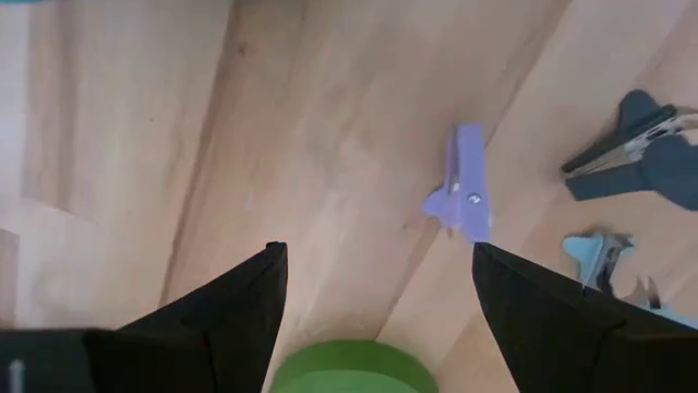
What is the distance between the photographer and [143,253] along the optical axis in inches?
8.47

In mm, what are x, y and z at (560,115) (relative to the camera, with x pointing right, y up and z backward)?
(102, 42, -171)

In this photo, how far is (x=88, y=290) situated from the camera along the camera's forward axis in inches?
9.01

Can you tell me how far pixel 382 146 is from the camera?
18.2 centimetres

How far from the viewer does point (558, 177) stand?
18.3 cm

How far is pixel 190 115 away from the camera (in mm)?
182

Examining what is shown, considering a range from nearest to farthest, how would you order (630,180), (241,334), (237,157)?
(241,334) → (630,180) → (237,157)

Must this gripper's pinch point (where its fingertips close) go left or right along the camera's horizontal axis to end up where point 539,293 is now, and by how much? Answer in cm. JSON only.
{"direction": "right", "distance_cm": 3.0}

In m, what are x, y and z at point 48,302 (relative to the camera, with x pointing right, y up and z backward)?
(-0.204, -0.069, -0.235)

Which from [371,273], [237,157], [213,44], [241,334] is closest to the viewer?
[241,334]

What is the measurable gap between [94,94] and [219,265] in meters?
0.114

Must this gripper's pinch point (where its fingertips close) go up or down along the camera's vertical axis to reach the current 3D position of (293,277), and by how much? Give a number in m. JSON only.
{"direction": "down", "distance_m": 0.028}

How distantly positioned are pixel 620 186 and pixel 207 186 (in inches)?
7.91

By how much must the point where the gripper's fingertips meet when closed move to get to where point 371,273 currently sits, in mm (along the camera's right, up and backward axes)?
(1, -24, -101)

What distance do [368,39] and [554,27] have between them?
84 mm

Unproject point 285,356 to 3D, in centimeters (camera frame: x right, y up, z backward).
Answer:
(-4.5, -10.6, -23.9)

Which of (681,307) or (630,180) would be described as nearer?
(630,180)

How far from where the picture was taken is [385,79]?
0.170m

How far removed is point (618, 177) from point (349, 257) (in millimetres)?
136

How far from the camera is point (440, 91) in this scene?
0.170m

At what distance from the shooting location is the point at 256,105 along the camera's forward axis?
178 millimetres

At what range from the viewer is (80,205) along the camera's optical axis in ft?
0.675

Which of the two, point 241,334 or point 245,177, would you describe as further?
point 245,177

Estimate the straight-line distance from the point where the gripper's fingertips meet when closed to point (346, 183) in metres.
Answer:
0.087

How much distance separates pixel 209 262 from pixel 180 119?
0.282 feet

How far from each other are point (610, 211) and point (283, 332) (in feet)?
0.674
